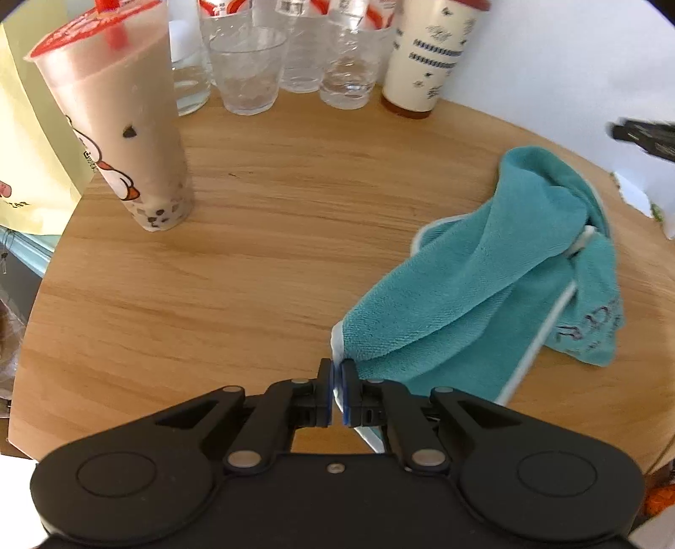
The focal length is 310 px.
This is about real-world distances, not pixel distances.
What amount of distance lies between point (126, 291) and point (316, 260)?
149 millimetres

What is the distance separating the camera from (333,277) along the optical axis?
22.7 centimetres

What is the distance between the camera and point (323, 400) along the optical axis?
0.099 meters

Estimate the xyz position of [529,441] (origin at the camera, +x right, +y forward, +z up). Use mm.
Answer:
(45, 58, -36)

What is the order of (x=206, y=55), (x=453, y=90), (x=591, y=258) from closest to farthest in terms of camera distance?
(x=591, y=258)
(x=206, y=55)
(x=453, y=90)

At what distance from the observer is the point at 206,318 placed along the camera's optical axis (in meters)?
0.202

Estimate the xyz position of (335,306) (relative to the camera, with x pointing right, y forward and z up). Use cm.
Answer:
(-0.2, 21.8, -1.3)

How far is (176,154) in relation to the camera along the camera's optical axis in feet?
0.575

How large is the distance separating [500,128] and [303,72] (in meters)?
0.272

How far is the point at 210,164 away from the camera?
257 mm

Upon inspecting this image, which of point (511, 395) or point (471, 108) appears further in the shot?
point (471, 108)

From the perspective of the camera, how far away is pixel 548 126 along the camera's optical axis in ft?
1.153

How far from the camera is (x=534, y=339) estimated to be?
206mm

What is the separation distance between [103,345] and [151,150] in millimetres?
141

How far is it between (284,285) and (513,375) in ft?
0.593

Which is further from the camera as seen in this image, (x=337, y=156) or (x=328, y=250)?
(x=337, y=156)

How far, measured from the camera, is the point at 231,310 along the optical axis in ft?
0.678

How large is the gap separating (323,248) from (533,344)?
0.588ft

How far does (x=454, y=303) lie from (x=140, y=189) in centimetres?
21.1

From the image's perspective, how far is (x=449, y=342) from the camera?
0.184 m

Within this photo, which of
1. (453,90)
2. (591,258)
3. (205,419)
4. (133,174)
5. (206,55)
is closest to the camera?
(205,419)

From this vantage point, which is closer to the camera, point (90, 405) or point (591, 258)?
point (90, 405)

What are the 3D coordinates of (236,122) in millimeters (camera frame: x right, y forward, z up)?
(-107, 284, 171)
